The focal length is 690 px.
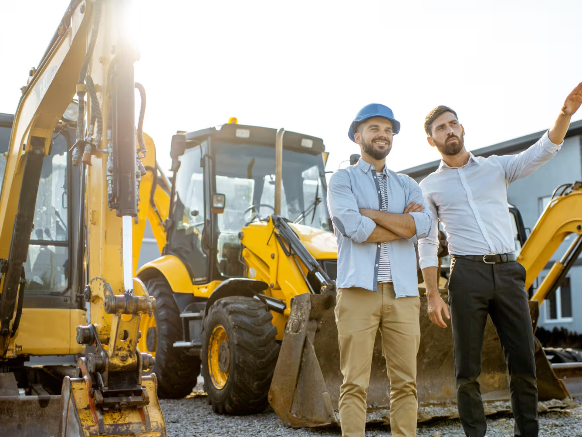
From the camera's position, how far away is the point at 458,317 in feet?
11.9

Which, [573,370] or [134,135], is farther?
[573,370]

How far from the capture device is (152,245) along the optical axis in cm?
2050

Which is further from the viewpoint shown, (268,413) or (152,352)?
(152,352)

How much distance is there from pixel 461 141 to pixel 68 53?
236cm

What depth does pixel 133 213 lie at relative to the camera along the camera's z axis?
3265 millimetres

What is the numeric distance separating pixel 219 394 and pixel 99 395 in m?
2.88

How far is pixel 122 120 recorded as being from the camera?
3.37m

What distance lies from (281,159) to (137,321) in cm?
379

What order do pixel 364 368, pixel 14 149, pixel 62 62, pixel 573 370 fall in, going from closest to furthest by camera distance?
pixel 364 368 < pixel 62 62 < pixel 14 149 < pixel 573 370

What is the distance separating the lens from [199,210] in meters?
7.36

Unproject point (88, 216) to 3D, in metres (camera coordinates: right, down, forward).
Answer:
(-1.01, -0.01, 3.47)

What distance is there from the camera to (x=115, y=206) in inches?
128

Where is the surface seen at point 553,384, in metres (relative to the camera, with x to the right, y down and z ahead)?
(2.30, 1.46, 5.93)

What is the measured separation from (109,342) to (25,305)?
320 cm

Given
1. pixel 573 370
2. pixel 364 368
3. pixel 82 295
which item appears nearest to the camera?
pixel 364 368

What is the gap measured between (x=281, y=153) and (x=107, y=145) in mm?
3392

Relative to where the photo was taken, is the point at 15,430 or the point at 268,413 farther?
the point at 268,413

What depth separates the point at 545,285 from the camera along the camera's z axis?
27.8ft

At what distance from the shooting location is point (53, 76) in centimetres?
435

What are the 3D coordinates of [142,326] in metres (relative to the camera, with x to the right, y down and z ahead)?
(-1.62, 1.19, 7.62)

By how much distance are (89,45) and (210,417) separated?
3.40 meters

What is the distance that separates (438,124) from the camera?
3.85 meters
